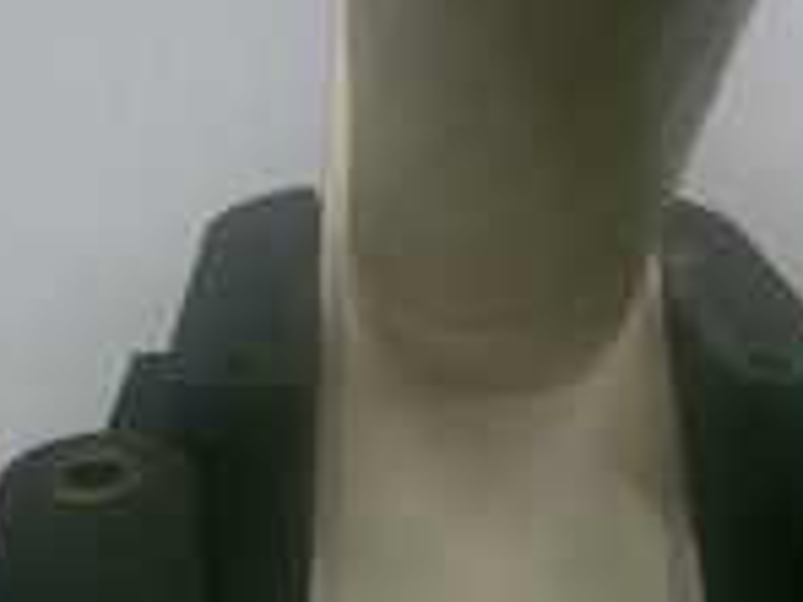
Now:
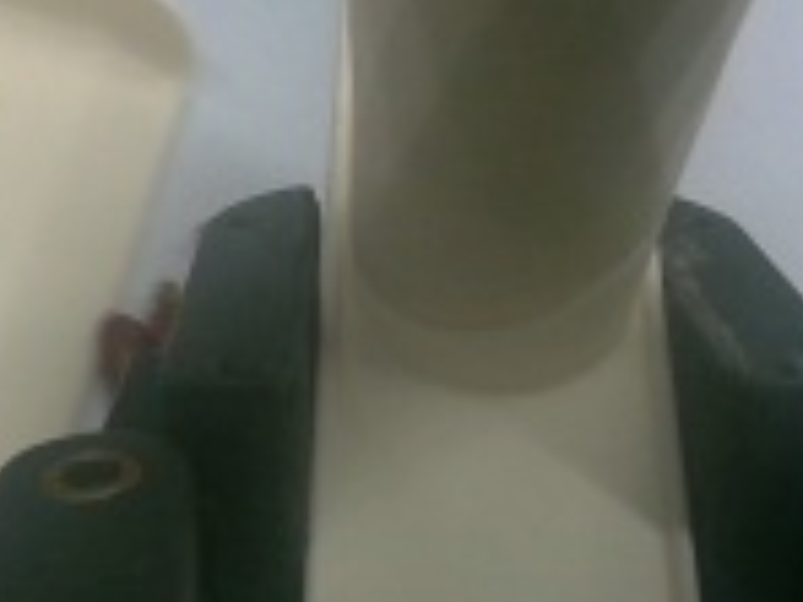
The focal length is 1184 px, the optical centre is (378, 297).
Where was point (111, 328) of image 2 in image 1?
out of view
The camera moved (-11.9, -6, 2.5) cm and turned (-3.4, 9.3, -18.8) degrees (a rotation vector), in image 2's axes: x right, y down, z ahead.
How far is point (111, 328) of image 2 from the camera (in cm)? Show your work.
In image 1: out of view, so can't triangulate
Estimated depth ≈ 16.8 cm
